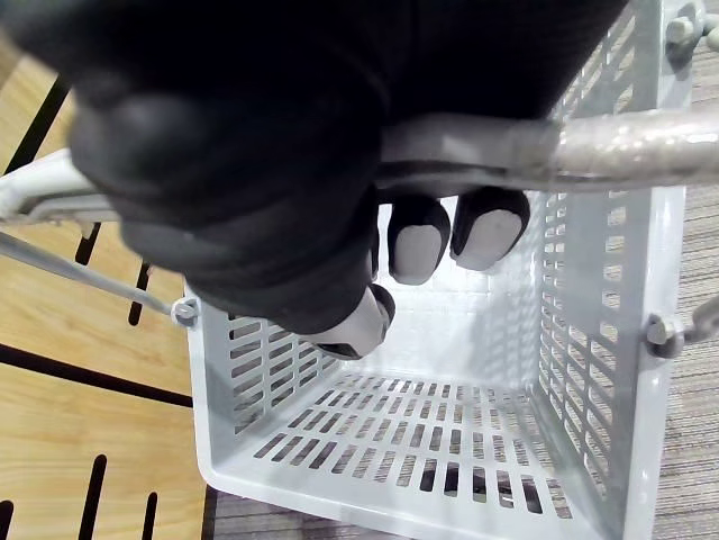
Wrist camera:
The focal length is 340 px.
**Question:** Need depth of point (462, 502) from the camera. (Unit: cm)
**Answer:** approximately 22.6 centimetres

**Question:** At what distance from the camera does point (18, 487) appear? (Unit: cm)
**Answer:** approximately 32.2 centimetres

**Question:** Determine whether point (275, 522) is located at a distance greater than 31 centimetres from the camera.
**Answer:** yes

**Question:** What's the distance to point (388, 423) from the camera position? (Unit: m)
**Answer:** approximately 0.319 metres

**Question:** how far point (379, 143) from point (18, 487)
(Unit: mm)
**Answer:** approximately 476 millimetres

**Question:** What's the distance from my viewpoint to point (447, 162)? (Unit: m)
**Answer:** approximately 0.070 metres

